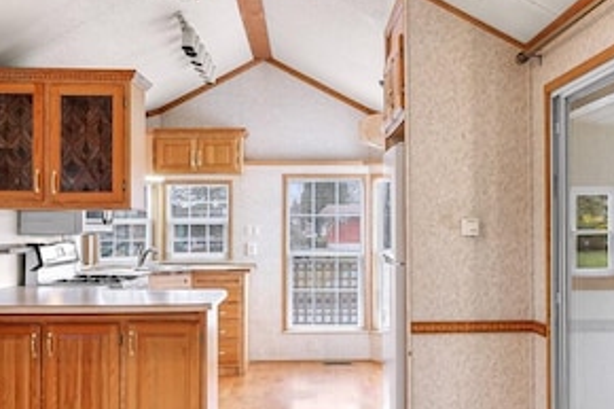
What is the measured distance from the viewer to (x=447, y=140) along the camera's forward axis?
12.4 ft

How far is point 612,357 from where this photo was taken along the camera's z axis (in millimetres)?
2871

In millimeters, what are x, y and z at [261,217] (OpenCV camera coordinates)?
(-472, 137, 7737)

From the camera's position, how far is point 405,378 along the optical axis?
3768 millimetres

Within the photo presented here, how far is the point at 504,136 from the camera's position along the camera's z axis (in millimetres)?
3776

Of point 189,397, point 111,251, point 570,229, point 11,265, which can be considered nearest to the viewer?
point 570,229

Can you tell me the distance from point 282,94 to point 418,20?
4132 millimetres

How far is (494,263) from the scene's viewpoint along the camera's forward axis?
12.3ft

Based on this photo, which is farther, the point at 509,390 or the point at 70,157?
the point at 70,157

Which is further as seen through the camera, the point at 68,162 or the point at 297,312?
the point at 297,312

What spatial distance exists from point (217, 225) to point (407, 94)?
14.2 feet

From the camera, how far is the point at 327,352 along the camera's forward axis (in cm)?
758

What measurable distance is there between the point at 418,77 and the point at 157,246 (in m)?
4.59

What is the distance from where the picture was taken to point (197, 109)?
26.0ft

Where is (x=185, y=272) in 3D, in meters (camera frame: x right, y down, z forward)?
(-1.16, 0.65, 7.05)

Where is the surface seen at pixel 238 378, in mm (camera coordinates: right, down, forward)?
(-638, 1627, 6857)

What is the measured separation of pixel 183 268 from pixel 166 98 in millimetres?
1807

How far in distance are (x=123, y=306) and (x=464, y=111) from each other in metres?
2.23

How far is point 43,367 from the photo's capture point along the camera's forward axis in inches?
173

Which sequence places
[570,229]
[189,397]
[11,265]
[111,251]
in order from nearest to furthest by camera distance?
1. [570,229]
2. [189,397]
3. [11,265]
4. [111,251]

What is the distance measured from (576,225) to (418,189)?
826 mm

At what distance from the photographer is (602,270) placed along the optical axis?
2985 millimetres

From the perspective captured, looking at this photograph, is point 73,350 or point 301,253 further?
point 301,253
